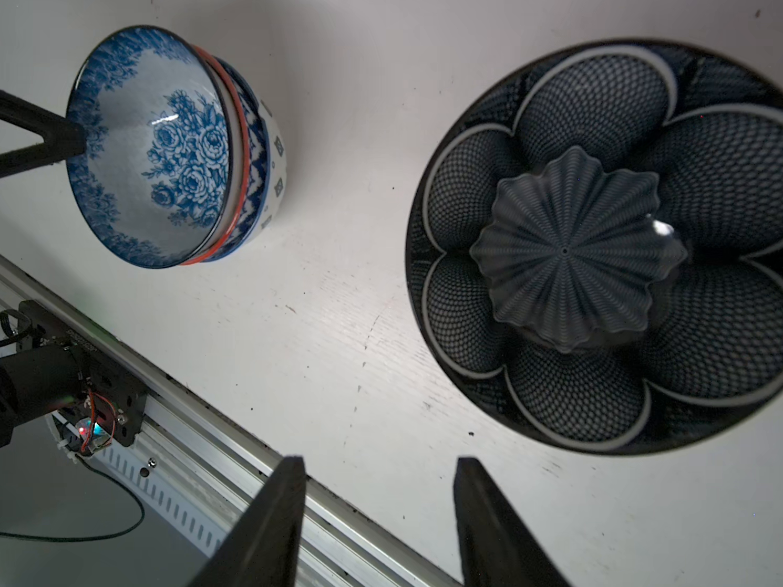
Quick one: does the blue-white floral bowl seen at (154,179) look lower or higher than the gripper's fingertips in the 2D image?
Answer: The blue-white floral bowl seen at (154,179) is higher in the 2D image.
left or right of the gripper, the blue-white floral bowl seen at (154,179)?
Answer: I'm going with left.
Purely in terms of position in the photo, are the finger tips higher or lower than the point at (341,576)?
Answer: In the photo, the finger tips appear higher than the point at (341,576).
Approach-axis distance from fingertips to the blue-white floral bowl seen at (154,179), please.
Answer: 167 mm along the approach axis.
